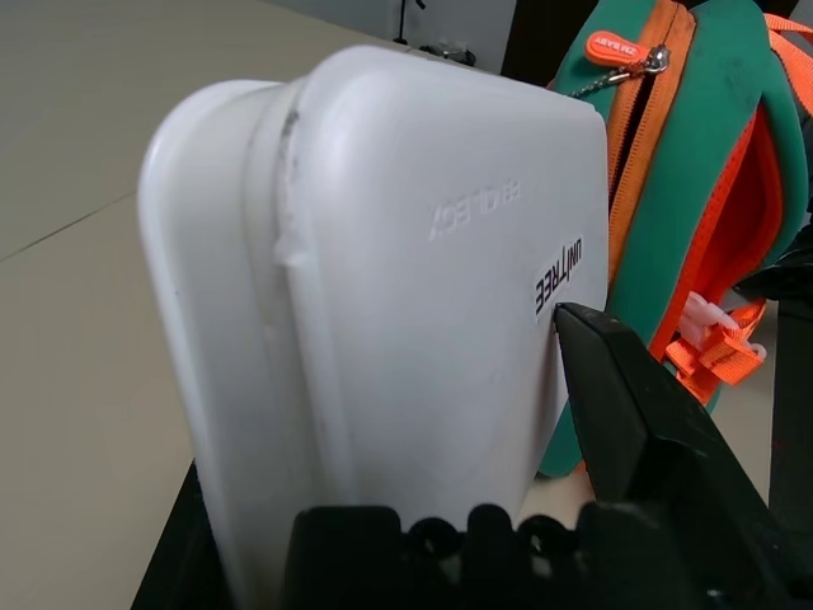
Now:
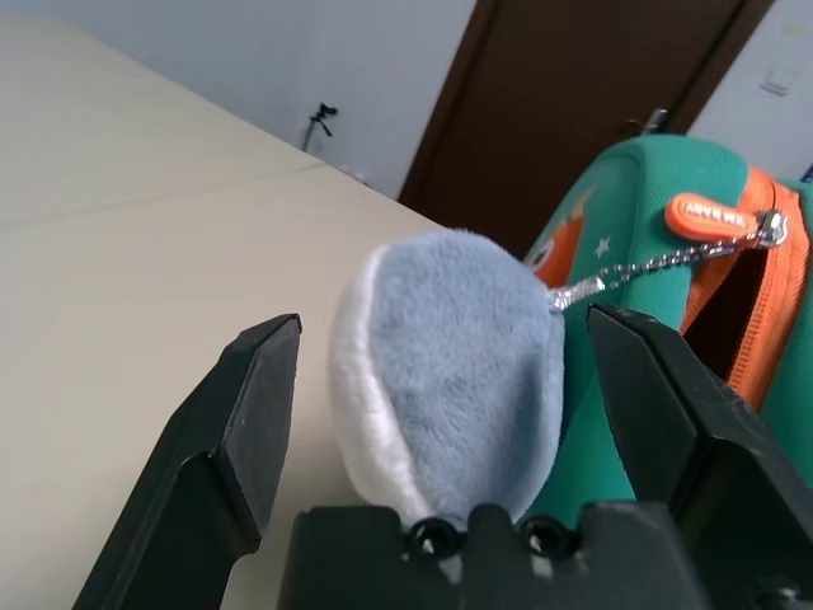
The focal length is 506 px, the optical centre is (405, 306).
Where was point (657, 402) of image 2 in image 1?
on the gripper
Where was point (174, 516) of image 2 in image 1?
on the gripper
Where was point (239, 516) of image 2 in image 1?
on the gripper
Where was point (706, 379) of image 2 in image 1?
on the gripper
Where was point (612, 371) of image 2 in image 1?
on the gripper
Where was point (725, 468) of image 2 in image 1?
on the gripper
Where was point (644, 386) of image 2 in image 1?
on the gripper
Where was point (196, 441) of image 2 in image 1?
on the gripper
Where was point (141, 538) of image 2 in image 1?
on the gripper
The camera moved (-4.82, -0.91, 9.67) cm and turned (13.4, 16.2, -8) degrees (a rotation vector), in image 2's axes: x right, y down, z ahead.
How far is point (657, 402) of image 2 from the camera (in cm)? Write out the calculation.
In image 1: it moves with the camera, so can't triangulate
Depth: about 8.9 cm
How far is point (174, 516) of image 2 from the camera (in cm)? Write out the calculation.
In image 1: it moves with the camera, so can't triangulate
Depth: about 7.0 cm
